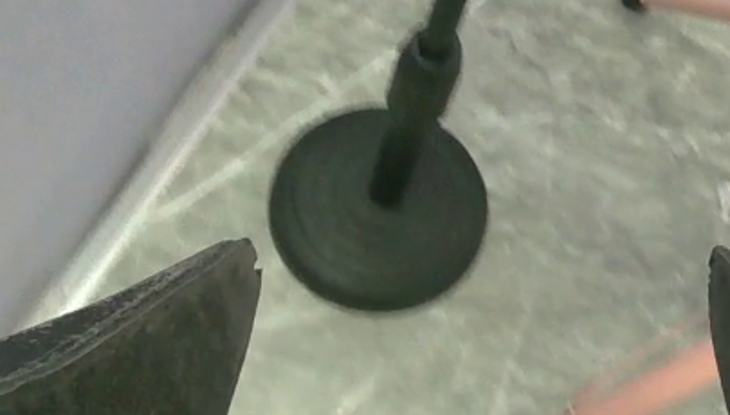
**Question:** Need the farther of the point at (4,69) and the point at (361,249) from the camera.
**Answer:** The point at (361,249).

**Question:** Find the depth of the point at (401,168). Roughly is fine. Say it as you would aloud.
**Answer:** Three hundred forty-eight millimetres.

**Question:** The point at (22,291) is how far from the camera? Roughly is fine. Say it as you would aloud.
**Answer:** Three hundred sixty-seven millimetres.

**Question:** how far between the point at (640,248) and the point at (401,168)
Roughly is fine. Say it as you would aloud.
**Answer:** One hundred fifty-seven millimetres.

**Question:** what depth is the point at (640,248) at
Roughly is fine. Say it as you would aloud.
**Answer:** Four hundred fifteen millimetres.

